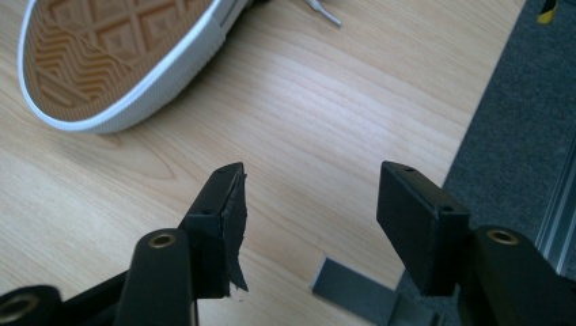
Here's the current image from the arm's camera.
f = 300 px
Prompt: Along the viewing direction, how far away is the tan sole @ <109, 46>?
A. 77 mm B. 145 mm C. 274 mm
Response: B

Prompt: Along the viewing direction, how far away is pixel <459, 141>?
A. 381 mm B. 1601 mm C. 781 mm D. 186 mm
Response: D

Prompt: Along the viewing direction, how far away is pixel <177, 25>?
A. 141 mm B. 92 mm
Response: A

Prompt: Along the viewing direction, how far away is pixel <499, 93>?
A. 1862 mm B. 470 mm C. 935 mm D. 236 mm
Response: C

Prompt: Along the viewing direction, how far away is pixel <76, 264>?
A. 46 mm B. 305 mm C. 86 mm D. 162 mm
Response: D

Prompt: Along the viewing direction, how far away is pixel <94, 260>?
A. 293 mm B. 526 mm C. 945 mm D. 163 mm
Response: D

